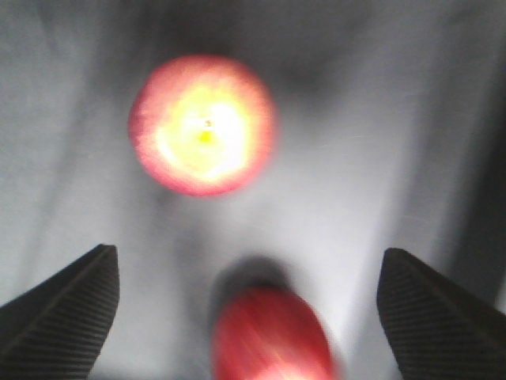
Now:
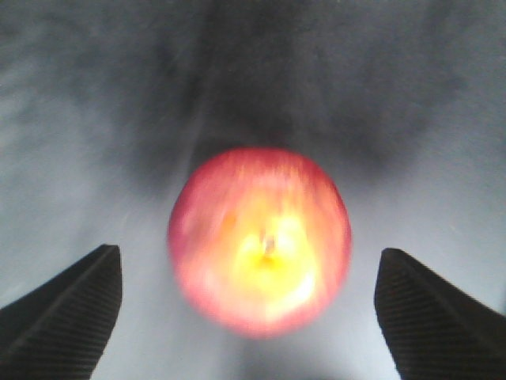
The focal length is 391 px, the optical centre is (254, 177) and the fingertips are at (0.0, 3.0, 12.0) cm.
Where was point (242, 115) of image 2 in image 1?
[190, 35]
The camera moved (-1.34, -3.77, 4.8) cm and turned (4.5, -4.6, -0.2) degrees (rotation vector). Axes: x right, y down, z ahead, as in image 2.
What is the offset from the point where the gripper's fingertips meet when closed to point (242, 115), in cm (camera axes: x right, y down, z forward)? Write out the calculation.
In image 1: (190, 35)
Lens distortion: small
Without the rotation = (190, 35) rotated by (-4.5, 4.6, 0.2) degrees = (223, 70)
Disparity in y = 70 - 115 = -45 px
Pixels from centre = 70 - 177 = -107 px
Depth = (focal length * move down - pixels from centre * move ahead) / disparity = (391 * (-3.77) - (-107) * 4.8) / (-45) = (-1474.07 - (-513.6)) / (-45) = -960.47 / (-45) = 21.3 cm
Right of the camera = (x - centre x) * depth / focal length = (242 - 254) * 21.3 / 391 = -0.7 cm
Down from the camera = (y - centre y) * depth / focal length = (115 - 177) * 21.3 / 391 = -3.4 cm
Offset = (right, down, depth) - fingertips = (-0.7, -3.4, 21.3) - (0.0, 3.0, 12.0) = (-0.7, -6.4, 9.3) cm
If I closed now, would that point be between the fingertips? no
